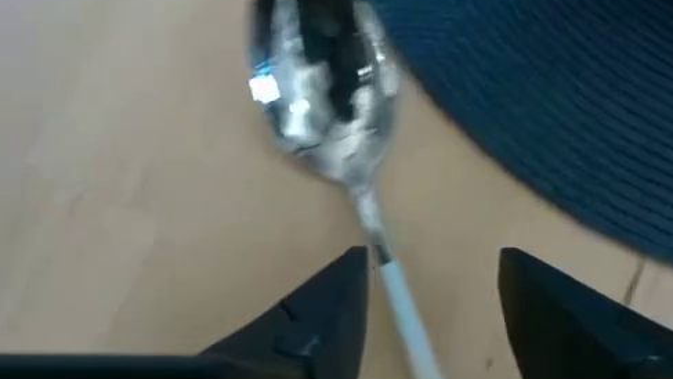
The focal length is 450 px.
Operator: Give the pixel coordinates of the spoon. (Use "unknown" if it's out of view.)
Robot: 326,87
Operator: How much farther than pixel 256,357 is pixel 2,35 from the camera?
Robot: Pixel 2,35 is more remote from the camera than pixel 256,357 by 9.2 centimetres.
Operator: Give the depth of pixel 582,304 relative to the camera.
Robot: The camera is separated from pixel 582,304 by 7.0 centimetres.
